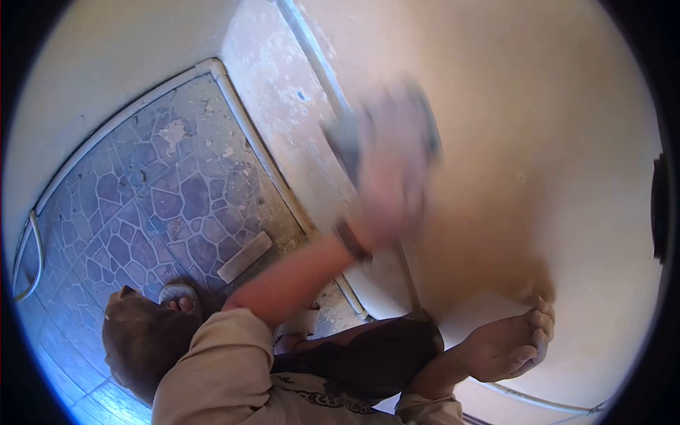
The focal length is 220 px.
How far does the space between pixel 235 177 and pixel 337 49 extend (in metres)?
0.35

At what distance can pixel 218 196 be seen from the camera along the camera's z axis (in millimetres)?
416

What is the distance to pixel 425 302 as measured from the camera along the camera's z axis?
336 millimetres

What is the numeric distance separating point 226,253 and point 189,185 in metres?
0.17

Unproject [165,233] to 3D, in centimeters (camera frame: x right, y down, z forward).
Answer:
(-36.0, 5.3, 35.3)

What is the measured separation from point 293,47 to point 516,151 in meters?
0.26

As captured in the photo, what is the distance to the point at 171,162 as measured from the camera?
0.34 metres

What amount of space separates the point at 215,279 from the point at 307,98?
1.383ft

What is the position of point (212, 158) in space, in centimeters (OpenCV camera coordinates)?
(-25.9, -10.7, 39.8)

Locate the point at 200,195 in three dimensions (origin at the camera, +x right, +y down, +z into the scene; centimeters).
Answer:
(-28.3, -2.7, 39.3)

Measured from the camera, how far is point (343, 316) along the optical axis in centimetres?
65.0

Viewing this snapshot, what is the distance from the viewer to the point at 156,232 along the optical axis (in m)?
0.34

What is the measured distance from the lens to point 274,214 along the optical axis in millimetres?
496

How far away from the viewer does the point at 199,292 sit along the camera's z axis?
15.95 inches

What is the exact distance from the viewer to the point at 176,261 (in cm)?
37.1

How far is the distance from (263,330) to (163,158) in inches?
14.91

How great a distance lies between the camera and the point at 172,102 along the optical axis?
0.32m

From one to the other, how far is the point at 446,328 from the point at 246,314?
33.8 centimetres
